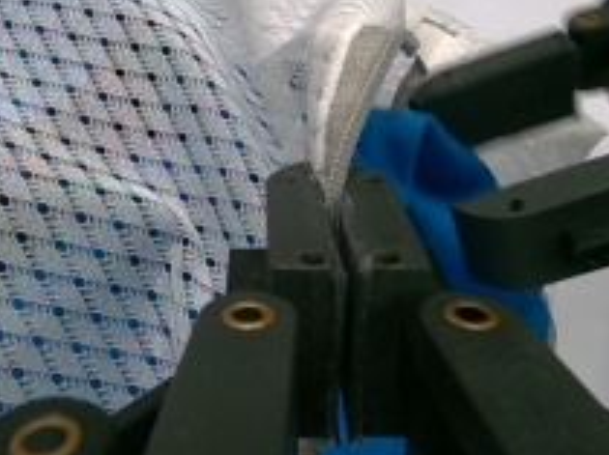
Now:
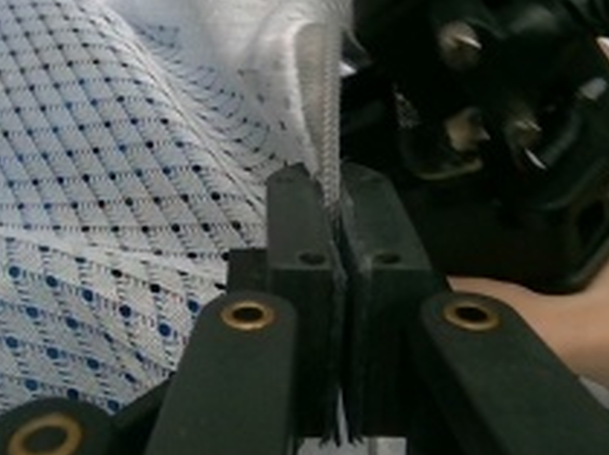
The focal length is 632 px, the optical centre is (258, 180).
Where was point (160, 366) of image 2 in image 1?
hidden
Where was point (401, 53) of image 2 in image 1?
moved
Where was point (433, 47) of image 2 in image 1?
moved
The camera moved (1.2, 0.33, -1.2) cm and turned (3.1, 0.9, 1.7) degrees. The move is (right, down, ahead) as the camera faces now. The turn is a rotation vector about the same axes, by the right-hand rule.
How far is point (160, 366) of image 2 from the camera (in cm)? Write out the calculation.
In image 1: hidden, so can't triangulate
Depth by eye: about 11.3 cm
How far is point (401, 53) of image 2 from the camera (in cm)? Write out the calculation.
In image 1: it moved, so can't triangulate
Depth by eye: about 12.0 cm
